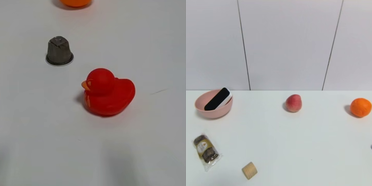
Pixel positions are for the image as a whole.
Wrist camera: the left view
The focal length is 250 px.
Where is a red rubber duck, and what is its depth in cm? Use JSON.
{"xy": [109, 92], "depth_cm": 24.5}
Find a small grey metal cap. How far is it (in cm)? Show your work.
Pixel: (59, 50)
Edges: (58, 65), (62, 37)
Size in pixels = sqrt((62 - 58)^2 + (65 - 37)^2) = 28 px
Real size: about 3.6 cm
Depth = focal length * real size / size in pixels = 250 * 3.6 / 28 = 32.1 cm
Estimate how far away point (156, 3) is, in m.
0.445
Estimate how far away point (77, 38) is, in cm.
36.3
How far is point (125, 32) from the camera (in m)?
0.372
